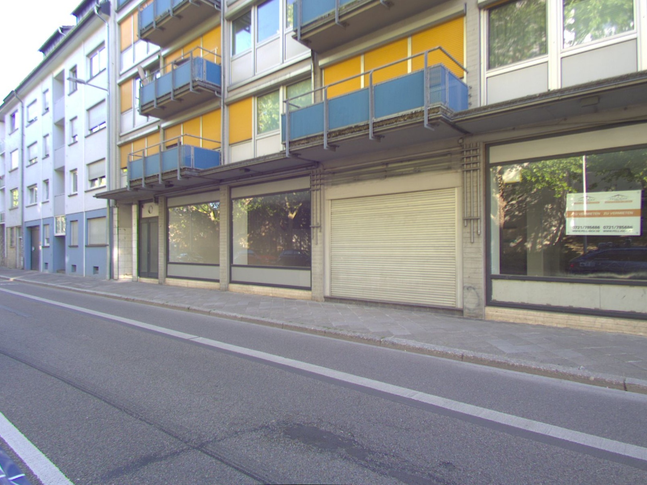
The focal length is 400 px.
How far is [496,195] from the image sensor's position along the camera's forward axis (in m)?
8.29

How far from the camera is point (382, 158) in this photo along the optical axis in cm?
932

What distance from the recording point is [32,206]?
1049 inches

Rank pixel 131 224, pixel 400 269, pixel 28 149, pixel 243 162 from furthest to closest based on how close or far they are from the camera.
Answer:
pixel 28 149 → pixel 131 224 → pixel 243 162 → pixel 400 269

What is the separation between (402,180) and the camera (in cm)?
913

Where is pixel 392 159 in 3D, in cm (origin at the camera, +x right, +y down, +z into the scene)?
(153, -181, 914)

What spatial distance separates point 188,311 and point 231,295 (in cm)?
200

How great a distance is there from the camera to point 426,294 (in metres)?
8.78

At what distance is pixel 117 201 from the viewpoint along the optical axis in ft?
59.4

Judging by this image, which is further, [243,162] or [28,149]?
[28,149]

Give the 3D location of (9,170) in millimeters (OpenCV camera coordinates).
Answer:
(-24506, -5496, 30380)

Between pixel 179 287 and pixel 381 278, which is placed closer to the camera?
pixel 381 278

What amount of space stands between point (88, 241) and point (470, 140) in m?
19.6

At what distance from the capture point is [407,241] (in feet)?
29.7

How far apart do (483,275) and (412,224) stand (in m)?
1.84

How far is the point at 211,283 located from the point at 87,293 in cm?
506

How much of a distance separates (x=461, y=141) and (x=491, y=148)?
58 centimetres

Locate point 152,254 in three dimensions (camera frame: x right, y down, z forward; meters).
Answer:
(-6.97, 0.48, 16.09)

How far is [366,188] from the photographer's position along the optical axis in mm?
9720

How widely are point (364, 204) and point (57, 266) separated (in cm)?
2256

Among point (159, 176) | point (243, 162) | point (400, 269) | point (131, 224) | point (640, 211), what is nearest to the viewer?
point (640, 211)

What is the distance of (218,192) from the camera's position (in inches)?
528

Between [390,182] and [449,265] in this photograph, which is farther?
[390,182]
